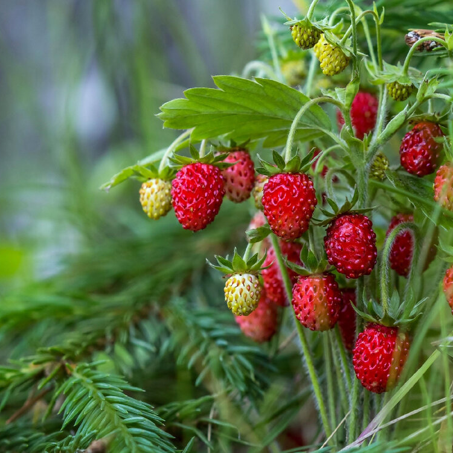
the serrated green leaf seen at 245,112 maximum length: 3.7 centimetres
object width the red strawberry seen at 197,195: 1.1 centimetres
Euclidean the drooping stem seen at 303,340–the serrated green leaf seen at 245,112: 5.4 centimetres
